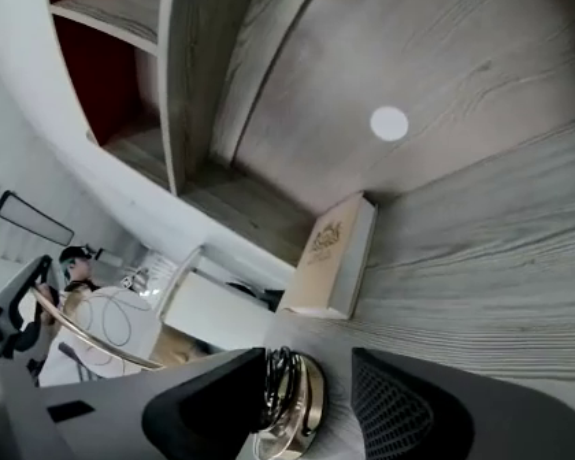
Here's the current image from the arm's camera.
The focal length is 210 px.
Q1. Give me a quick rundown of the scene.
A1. The view is tilted and looks into a grey wood-grain shelf unit with a tan book-like item in the corner and a shiny gold-colored object with dark cords near the gripper. Two black gripper fingers are at the bottom edge. On the left, a person in a dark cap is in the background near some equipment and cables.

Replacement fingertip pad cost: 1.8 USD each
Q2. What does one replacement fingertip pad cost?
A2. Each replacement fingertip pad costs 1.8 USD.

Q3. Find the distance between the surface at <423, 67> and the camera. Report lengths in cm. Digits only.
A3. 16.4

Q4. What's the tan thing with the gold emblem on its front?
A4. It looks like a hardcover book, or a box shaped like one.

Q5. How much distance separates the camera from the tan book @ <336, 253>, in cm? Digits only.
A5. 32.3

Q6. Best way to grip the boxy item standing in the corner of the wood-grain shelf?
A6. Pinch across its narrow thickness, gently.

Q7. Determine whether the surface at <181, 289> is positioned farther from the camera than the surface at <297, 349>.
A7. yep

